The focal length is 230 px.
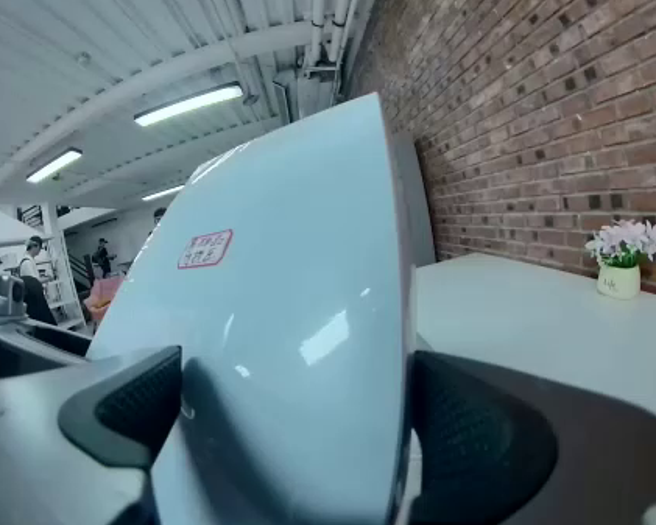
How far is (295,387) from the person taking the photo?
6.9 centimetres

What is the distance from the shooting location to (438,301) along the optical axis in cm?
74.7

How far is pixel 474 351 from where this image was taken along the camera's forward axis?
17.06 inches

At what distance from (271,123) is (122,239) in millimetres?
3530

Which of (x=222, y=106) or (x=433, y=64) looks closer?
(x=433, y=64)

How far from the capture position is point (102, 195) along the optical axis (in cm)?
305.8

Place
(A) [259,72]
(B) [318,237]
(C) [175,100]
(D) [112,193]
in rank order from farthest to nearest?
(D) [112,193] > (A) [259,72] > (C) [175,100] > (B) [318,237]

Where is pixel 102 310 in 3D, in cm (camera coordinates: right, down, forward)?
(-333.1, 83.2, 254.6)

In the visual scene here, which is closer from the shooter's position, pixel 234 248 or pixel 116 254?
pixel 234 248

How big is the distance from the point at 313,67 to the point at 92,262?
5.144 metres

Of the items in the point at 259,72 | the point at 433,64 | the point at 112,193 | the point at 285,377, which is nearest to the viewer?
the point at 285,377

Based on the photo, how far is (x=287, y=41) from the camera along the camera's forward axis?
1.506m

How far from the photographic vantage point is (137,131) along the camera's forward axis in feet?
7.435

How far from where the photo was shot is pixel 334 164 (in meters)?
0.113

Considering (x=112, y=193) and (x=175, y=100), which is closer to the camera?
(x=175, y=100)

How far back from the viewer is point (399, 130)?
155.8 centimetres

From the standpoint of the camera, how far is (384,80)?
1481 millimetres

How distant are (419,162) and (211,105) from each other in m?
2.696

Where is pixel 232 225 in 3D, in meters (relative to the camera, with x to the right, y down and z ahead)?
(-0.051, -0.020, 0.117)

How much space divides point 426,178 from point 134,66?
106.03 inches

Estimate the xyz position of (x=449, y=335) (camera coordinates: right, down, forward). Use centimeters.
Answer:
(29.4, 17.8, 54.1)

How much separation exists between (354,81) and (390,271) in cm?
268.8
